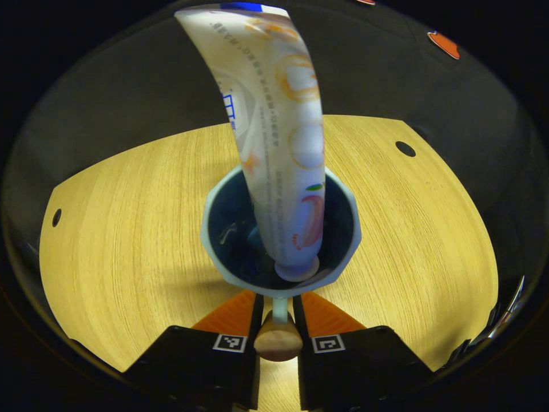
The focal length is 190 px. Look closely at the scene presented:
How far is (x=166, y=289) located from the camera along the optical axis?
6.98 inches

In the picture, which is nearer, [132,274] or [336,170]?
[132,274]

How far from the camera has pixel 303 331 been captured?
7.2 cm

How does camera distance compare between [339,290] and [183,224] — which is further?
[183,224]

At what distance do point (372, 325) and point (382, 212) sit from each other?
0.594 ft

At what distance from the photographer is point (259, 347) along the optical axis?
0.061m

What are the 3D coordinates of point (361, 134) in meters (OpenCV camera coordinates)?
(0.188, -0.178, 0.339)

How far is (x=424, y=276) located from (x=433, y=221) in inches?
4.53

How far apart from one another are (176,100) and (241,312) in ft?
1.136

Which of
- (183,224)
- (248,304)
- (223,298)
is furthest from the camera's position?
(183,224)

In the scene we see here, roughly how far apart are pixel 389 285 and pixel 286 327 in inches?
7.15

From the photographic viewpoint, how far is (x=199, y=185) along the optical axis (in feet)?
0.856

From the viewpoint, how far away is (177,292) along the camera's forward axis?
17.7 cm

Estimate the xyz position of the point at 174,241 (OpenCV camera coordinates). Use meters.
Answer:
(-0.134, 0.052, 0.213)

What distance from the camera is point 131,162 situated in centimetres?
29.0

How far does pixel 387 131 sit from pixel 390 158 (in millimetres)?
125

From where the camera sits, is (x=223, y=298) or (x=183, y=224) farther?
(x=183, y=224)

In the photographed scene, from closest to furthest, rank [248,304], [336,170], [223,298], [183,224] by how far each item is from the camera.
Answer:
[248,304], [223,298], [183,224], [336,170]

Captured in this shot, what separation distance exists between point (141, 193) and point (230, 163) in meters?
0.167

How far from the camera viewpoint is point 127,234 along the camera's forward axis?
0.212 metres

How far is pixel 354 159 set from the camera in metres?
0.296

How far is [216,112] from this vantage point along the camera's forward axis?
11.30 inches

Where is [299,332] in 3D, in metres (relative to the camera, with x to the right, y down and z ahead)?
(0.013, 0.075, 0.073)
